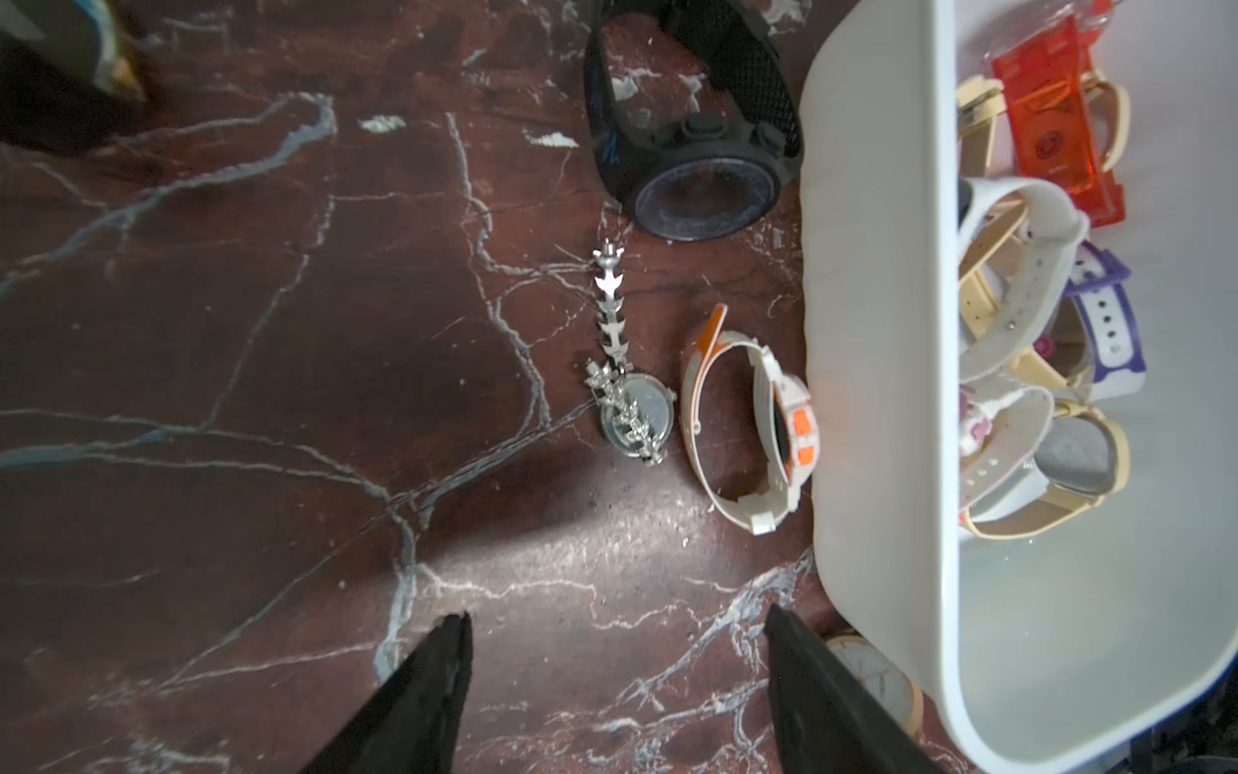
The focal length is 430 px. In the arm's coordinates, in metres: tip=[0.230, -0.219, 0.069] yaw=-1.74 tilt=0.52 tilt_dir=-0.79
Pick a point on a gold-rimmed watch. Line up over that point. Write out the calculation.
Gold-rimmed watch: pixel (879, 677)
Where the gripper would land: (566, 534)
Offset right in the picture ≈ 0.116 m
Offset up in the picture ≈ -0.058 m
Picture right, in the arm's axes = (cos(yaw), sin(yaw)) = (cos(-1.74), sin(-1.74)) = (-0.168, -0.986)
Picture up, in the arm's axes = (-sin(yaw), cos(yaw)) = (0.986, -0.168)
Move = offset right · picture right + offset up · picture up = 0.116 · (-0.168, -0.986) + (-0.058) · (0.986, -0.168) = (-0.077, -0.105) m
New position = tip + move = (0.230, -0.219) + (-0.077, -0.105) = (0.153, -0.324) m
Distance to move = √((-0.077)² + (-0.105)²) = 0.130 m
Lined up before the move (within 0.02 m)? 0.130 ≥ 0.02, so no
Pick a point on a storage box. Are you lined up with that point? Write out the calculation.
Storage box: pixel (879, 335)
Where the gripper would land: (566, 534)
Offset right in the picture ≈ 0.080 m
Offset up in the picture ≈ 0.062 m
Picture right, in the arm's axes = (cos(yaw), sin(yaw)) = (cos(-1.74), sin(-1.74)) = (-0.168, -0.986)
Picture up, in the arm's axes = (-sin(yaw), cos(yaw)) = (0.986, -0.168)
Move = offset right · picture right + offset up · picture up = 0.080 · (-0.168, -0.986) + 0.062 · (0.986, -0.168) = (0.048, -0.089) m
New position = tip + move = (0.230, -0.219) + (0.048, -0.089) = (0.278, -0.308) m
Distance to move = √(0.048² + (-0.089)²) = 0.101 m
Lined up (within 0.02 m)? 0.101 ≥ 0.02, so no
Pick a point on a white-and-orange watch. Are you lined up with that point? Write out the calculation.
White-and-orange watch: pixel (793, 418)
Where the gripper would land: (566, 534)
Offset right in the picture ≈ 0.064 m
Offset up in the picture ≈ 0.038 m
Picture right, in the arm's axes = (cos(yaw), sin(yaw)) = (cos(-1.74), sin(-1.74)) = (-0.168, -0.986)
Picture up, in the arm's axes = (-sin(yaw), cos(yaw)) = (0.986, -0.168)
Move = offset right · picture right + offset up · picture up = 0.064 · (-0.168, -0.986) + 0.038 · (0.986, -0.168) = (0.027, -0.069) m
New position = tip + move = (0.230, -0.219) + (0.027, -0.069) = (0.257, -0.288) m
Distance to move = √(0.027² + (-0.069)²) = 0.074 m
Lined up (within 0.02 m)? 0.074 ≥ 0.02, so no
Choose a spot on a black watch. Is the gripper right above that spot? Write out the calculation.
Black watch: pixel (697, 168)
Where the gripper would land: (566, 534)
Offset right in the picture ≈ 0.027 m
Offset up in the picture ≈ 0.102 m
Picture right, in the arm's axes = (cos(yaw), sin(yaw)) = (cos(-1.74), sin(-1.74)) = (-0.168, -0.986)
Picture up, in the arm's axes = (-sin(yaw), cos(yaw)) = (0.986, -0.168)
Move = offset right · picture right + offset up · picture up = 0.027 · (-0.168, -0.986) + 0.102 · (0.986, -0.168) = (0.096, -0.044) m
New position = tip + move = (0.230, -0.219) + (0.096, -0.044) = (0.326, -0.263) m
Distance to move = √(0.096² + (-0.044)²) = 0.106 m
Lined up (within 0.02 m)? 0.106 ≥ 0.02, so no
